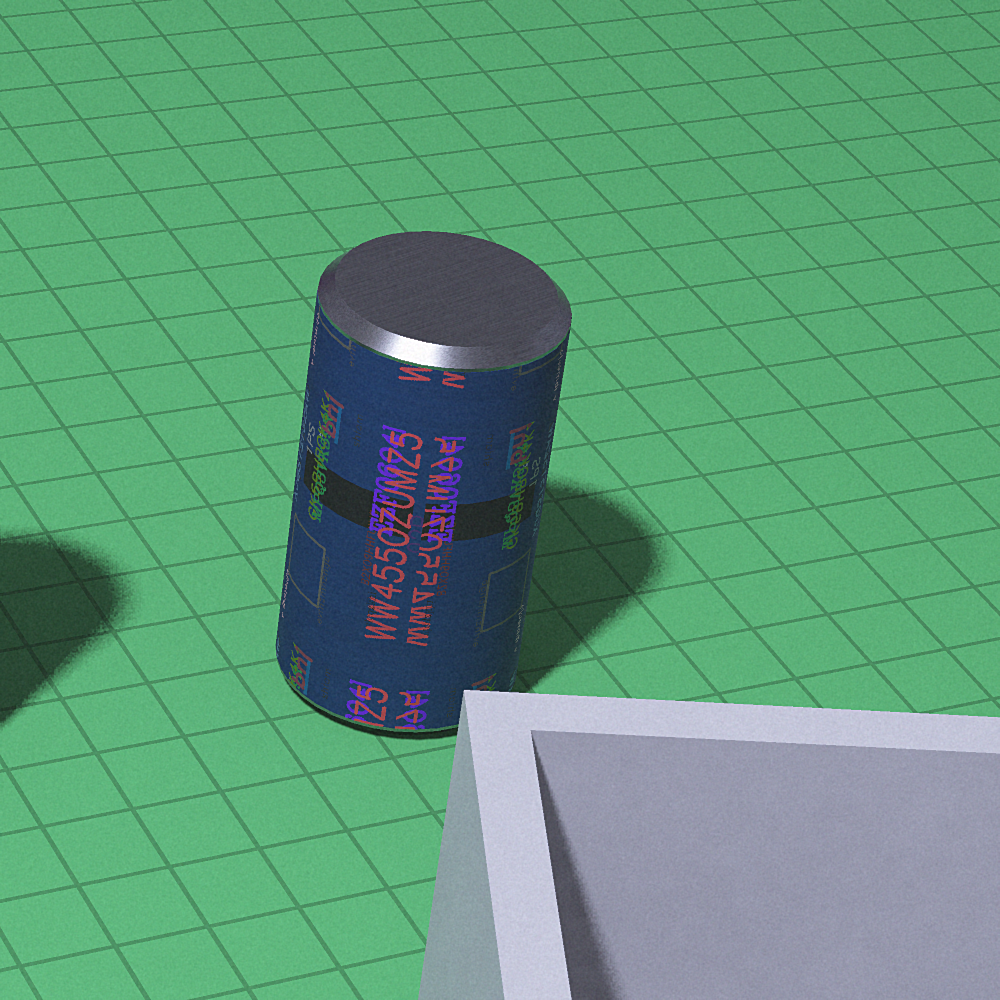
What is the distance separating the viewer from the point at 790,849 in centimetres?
86.2

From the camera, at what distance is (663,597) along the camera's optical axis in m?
1.190

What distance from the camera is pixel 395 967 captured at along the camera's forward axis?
1038mm

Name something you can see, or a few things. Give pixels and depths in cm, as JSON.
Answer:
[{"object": "can", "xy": [419, 478], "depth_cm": 107.0}]

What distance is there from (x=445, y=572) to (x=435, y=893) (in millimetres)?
223

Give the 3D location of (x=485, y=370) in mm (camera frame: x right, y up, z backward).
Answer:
(-4, 33, -1055)

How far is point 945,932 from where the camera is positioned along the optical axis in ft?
2.879

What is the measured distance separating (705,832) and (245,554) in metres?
0.348

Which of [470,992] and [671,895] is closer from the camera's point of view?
[470,992]

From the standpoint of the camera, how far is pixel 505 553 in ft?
3.590

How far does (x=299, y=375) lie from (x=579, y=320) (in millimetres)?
100

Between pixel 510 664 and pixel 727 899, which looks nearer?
pixel 727 899

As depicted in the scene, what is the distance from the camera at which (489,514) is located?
108.2cm

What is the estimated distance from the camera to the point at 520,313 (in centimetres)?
107.1

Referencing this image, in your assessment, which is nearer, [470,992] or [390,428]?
[470,992]

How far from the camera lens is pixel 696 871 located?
0.863 metres

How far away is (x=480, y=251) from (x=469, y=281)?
0.054ft

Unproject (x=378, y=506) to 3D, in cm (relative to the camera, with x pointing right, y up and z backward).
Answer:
(-3.1, -0.2, -107.7)
